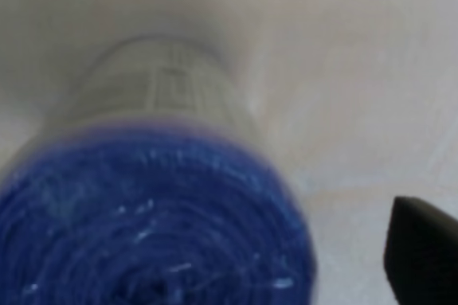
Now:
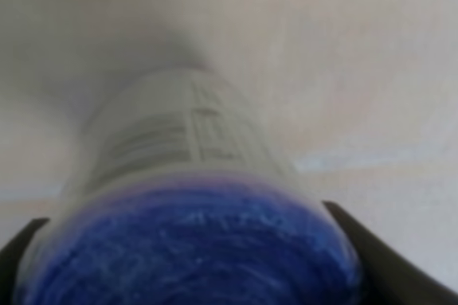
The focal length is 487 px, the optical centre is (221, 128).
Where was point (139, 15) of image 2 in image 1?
[94, 26]
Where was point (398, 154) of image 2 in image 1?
[374, 179]
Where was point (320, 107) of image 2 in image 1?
[293, 128]
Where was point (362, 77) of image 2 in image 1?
[338, 98]
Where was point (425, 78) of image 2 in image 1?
[405, 99]
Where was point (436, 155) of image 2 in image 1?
[414, 180]
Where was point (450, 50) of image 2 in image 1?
[431, 70]
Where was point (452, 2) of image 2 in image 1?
[435, 20]
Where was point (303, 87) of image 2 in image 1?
[275, 108]
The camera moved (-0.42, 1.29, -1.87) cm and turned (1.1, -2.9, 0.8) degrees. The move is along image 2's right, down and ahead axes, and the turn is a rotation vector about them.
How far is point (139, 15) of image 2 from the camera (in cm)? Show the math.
In image 1: (94, 26)
Lens distortion: small
With the camera's turn undone = (94, 26) rotated by (-1.1, 2.9, -0.8) degrees = (119, 38)
Parallax in y = 38 - 15 = 23 px
Pixels from centre = 38 - 128 = -90 px
Depth = (focal length · move down - pixels from centre · move ahead) / parallax = (487 · 1.29 - (-90) · (-1.87)) / 23 = (628.23 - 168.3) / 23 = 459.93 / 23 = 20.0 cm
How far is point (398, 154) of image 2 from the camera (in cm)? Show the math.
In image 1: (374, 179)
Lens distortion: small
With the camera's turn undone = (374, 179) rotated by (-1.1, 2.9, -0.8) degrees = (403, 187)
Parallax in y = 187 - 154 = 33 px
Pixels from centre = 187 - 128 = 59 px
Depth = (focal length · move down - pixels from centre · move ahead) / parallax = (487 · 1.29 - 59 · (-1.87)) / 33 = (628.23 - (-110.33)) / 33 = 738.56 / 33 = 22.4 cm
